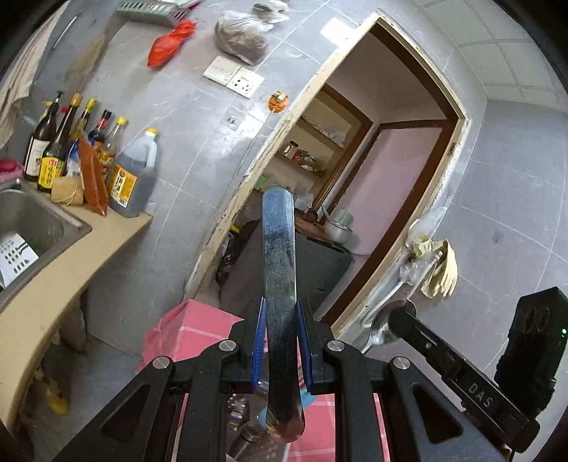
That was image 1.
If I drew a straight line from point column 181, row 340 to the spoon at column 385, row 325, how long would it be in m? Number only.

0.319

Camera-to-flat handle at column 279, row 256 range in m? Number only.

0.127

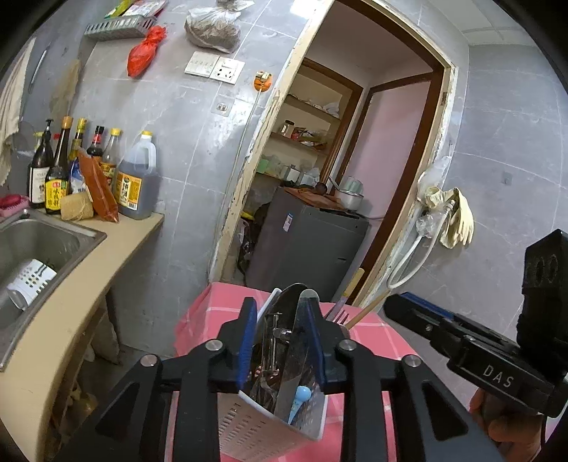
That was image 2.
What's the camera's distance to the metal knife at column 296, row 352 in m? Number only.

0.166

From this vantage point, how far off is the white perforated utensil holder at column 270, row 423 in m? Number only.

0.102

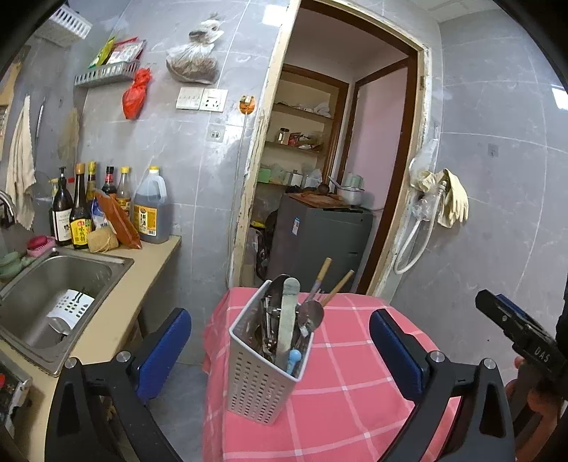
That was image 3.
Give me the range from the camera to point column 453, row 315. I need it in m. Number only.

0.670

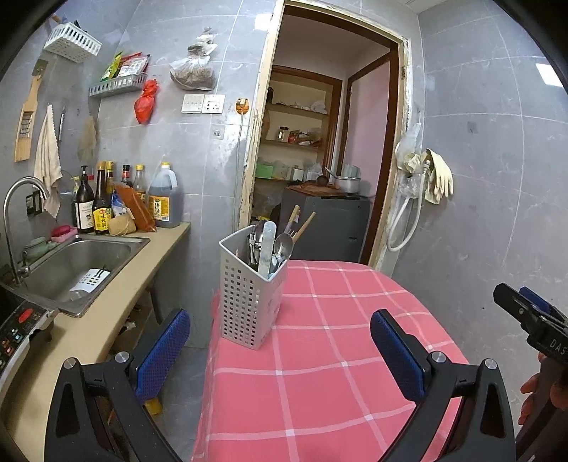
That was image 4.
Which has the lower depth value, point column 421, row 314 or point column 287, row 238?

point column 287, row 238

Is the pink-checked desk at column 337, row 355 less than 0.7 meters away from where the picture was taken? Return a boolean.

True

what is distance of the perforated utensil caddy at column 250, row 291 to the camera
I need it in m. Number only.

0.286

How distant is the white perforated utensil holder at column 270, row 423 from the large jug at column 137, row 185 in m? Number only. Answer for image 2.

0.617

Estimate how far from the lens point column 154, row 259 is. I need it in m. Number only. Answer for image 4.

0.529

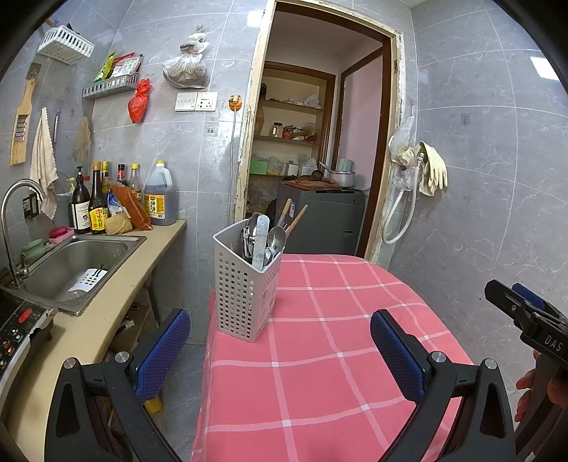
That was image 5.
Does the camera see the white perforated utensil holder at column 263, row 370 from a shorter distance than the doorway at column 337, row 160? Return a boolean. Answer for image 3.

True

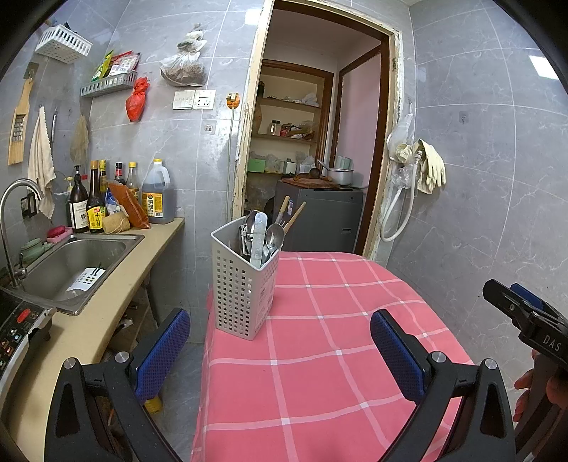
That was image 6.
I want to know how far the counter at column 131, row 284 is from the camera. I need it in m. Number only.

0.391

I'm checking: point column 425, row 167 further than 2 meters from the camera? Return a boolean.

False

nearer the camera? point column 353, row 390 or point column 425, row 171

point column 353, row 390

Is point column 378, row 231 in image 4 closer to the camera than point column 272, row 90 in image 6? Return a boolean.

True

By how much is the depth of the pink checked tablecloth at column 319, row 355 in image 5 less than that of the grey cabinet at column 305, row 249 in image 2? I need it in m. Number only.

0.929

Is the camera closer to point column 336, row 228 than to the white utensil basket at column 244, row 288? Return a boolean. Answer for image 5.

False

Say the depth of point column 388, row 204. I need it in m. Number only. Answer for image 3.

0.996

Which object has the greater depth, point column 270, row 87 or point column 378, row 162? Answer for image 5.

point column 270, row 87

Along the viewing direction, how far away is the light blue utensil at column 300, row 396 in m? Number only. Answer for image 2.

0.155

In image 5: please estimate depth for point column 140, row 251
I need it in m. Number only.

0.541

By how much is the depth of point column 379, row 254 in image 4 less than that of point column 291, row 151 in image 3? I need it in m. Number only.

0.929

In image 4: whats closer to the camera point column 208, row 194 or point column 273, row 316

point column 273, row 316

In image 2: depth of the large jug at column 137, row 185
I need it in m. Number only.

0.491

